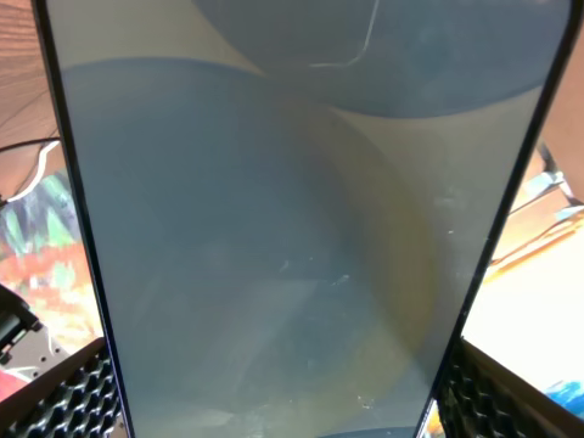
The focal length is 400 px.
| Euclidean pixel <11, 279>–pixel <174, 125> (cm) | 137 |
| pixel <490, 224> camera range (cm) | 7 |
| distance from camera to pixel <479, 113> (cm) | 6 |
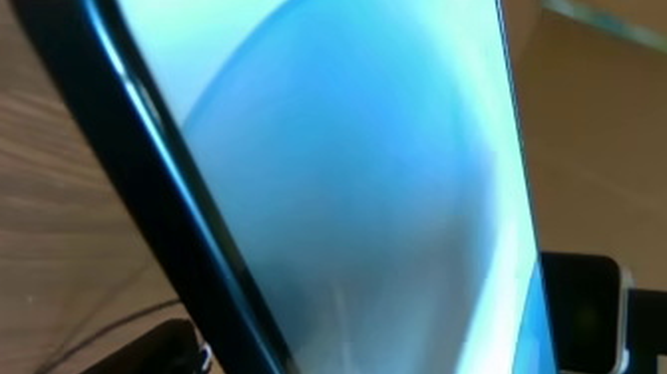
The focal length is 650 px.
| Euclidean pixel <335, 273>–pixel <582, 285> (cm) | 18 |
| pixel <335, 273> camera range (cm) | 7 |
| distance from camera to pixel <16, 172> (cm) | 45 |
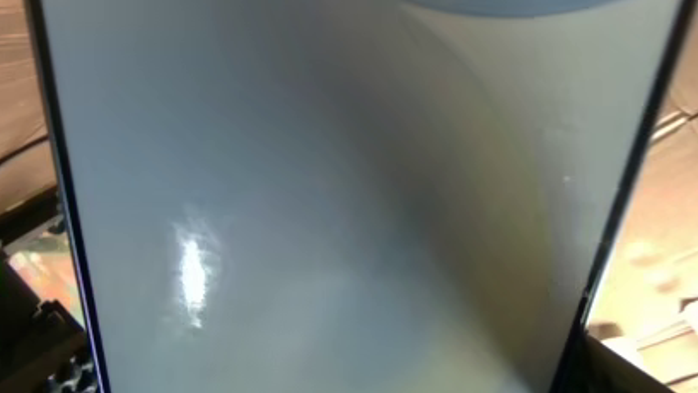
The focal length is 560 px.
| Euclidean pixel <48, 156>–pixel <299, 263> (cm) | 42 |
| pixel <48, 156> camera range (cm) | 43 |
| distance from camera to pixel <171, 381> (cm) | 9 |
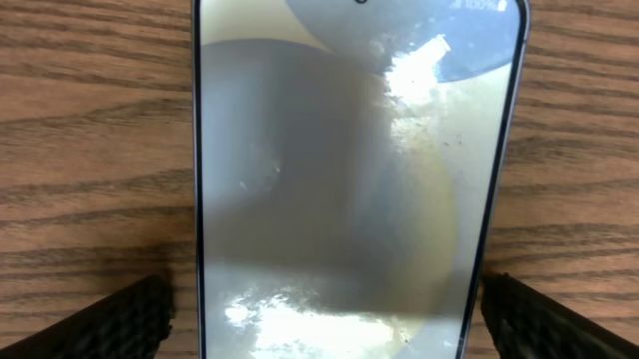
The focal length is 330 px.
| Euclidean pixel <395, 271>–pixel <231, 267> (cm) | 5 |
| pixel <585, 68> camera range (cm) | 8 |
| distance from camera to pixel <395, 271> (cm) | 9 |
